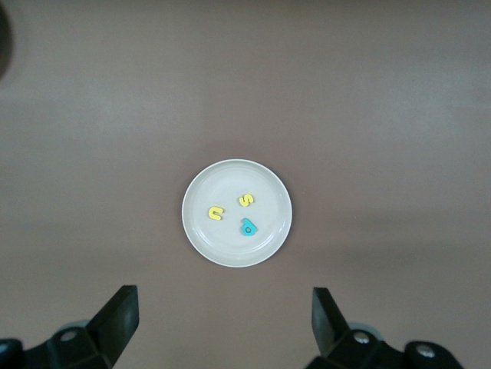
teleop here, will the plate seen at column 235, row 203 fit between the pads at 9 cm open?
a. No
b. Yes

a. No

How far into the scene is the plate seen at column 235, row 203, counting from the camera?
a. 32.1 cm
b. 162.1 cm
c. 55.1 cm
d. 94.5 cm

c. 55.1 cm

